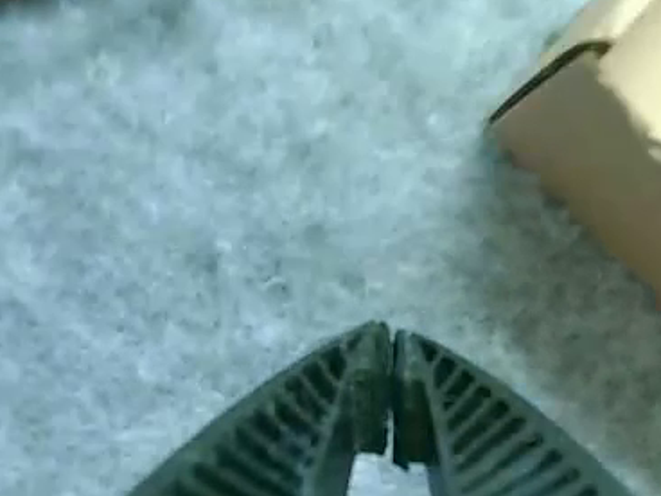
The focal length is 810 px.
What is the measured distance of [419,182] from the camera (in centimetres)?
16.5

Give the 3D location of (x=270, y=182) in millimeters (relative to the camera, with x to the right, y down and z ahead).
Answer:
(-12, -13, 161)

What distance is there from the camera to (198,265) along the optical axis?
0.157m

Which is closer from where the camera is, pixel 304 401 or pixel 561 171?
pixel 304 401

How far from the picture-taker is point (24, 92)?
0.155 meters

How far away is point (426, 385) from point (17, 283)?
0.079 metres

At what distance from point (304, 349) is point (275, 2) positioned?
6.9 cm

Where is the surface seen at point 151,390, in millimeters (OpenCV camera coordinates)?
(-32, 25, 154)

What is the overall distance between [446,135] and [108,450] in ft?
0.284

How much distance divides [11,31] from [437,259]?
0.090 m

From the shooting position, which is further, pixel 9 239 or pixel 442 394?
pixel 9 239

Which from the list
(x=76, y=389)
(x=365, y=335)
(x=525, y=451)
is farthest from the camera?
(x=76, y=389)

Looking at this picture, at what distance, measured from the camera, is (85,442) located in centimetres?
15.2

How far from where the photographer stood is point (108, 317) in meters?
0.154

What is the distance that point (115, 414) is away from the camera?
153mm

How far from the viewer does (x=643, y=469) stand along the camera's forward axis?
166mm

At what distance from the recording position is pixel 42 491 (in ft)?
0.492

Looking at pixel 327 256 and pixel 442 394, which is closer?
pixel 442 394

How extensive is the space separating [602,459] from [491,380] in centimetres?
6.8

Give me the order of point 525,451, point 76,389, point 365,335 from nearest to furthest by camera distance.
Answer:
1. point 525,451
2. point 365,335
3. point 76,389

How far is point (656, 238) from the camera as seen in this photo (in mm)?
145

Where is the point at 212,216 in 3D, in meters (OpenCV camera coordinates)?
(-0.022, -0.006, 0.159)
